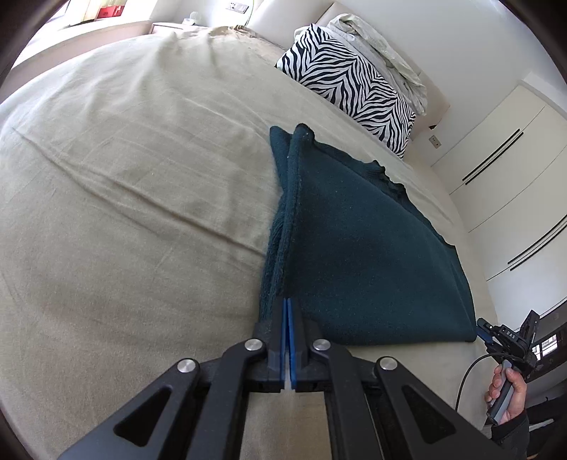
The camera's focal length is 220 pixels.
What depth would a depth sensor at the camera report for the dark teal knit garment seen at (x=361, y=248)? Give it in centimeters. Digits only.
19.3
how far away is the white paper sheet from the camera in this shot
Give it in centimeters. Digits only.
no white paper sheet in view
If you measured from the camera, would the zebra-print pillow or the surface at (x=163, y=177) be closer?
surface at (x=163, y=177)
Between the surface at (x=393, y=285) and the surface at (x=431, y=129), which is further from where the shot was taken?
surface at (x=431, y=129)
